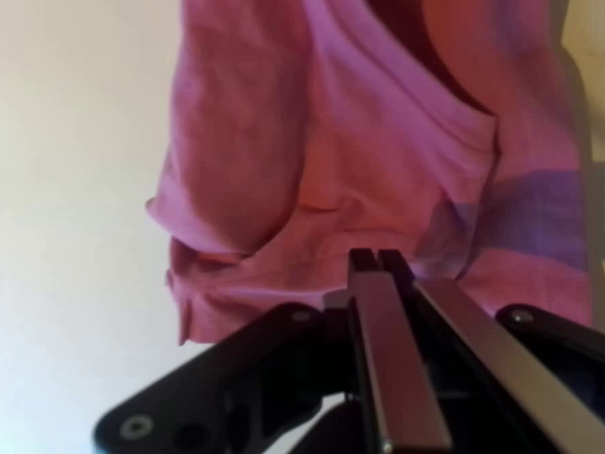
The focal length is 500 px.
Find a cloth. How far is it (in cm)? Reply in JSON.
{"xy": [351, 143], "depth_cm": 21.2}
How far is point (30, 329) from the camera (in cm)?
40.2
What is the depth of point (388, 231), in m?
0.212
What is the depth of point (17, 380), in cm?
44.2
